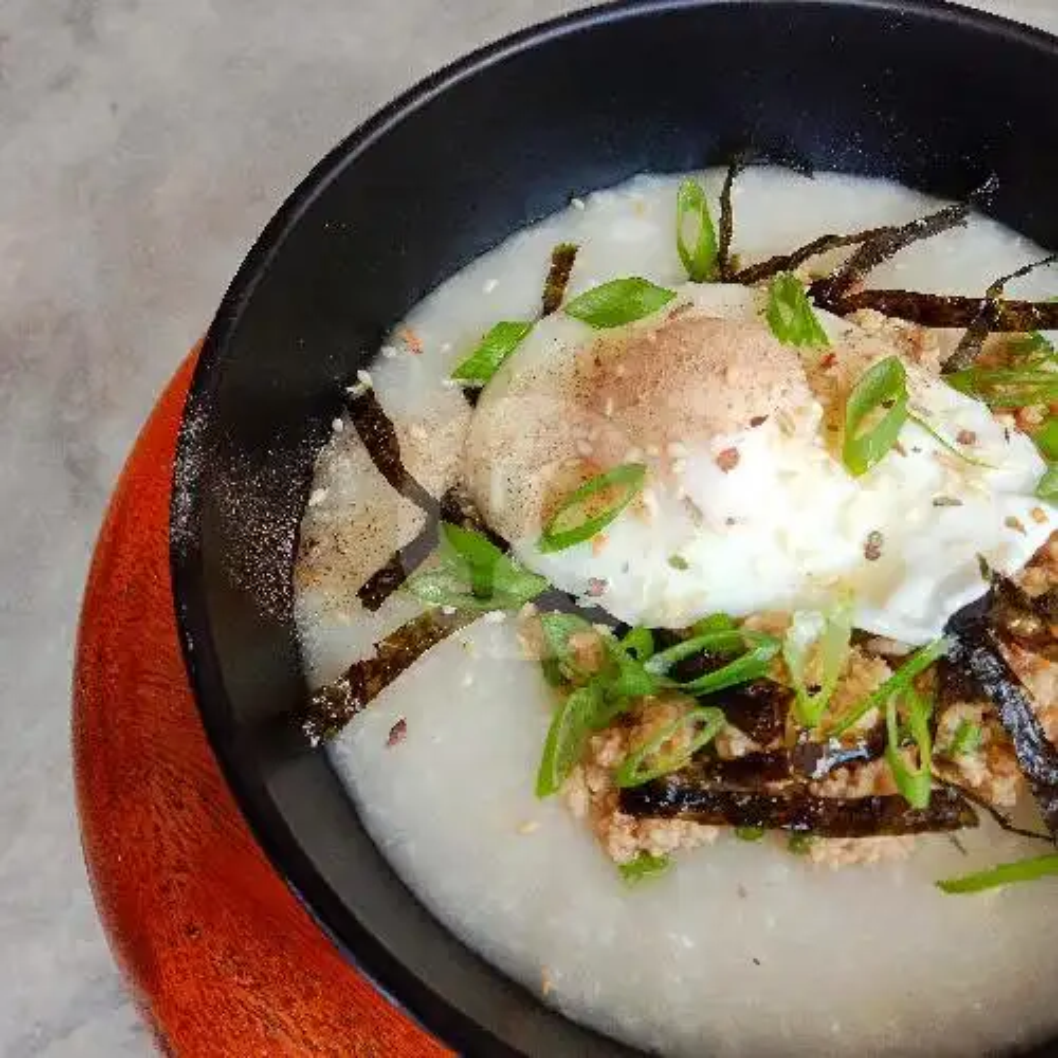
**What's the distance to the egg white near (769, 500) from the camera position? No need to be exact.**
14 in

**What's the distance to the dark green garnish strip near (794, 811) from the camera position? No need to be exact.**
13 in

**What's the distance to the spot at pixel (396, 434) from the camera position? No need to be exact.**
15 in

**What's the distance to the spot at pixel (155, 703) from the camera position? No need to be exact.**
15 in

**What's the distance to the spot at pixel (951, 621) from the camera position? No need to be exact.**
13 in

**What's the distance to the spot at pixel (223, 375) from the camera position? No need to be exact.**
14 in

